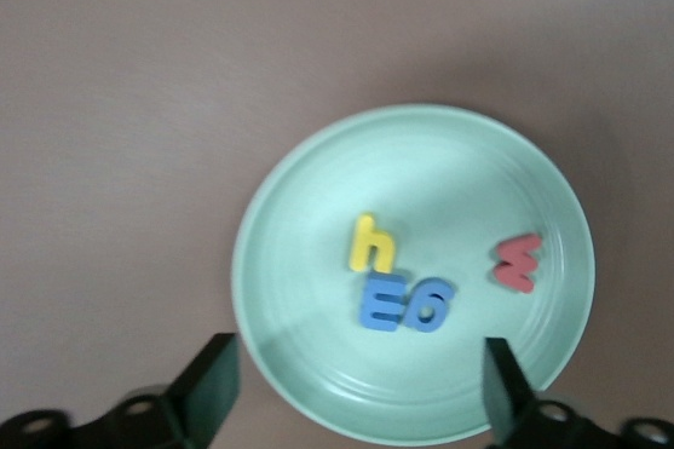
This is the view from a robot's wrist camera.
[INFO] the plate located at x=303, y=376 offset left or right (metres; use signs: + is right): -0.04
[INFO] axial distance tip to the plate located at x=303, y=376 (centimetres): 11
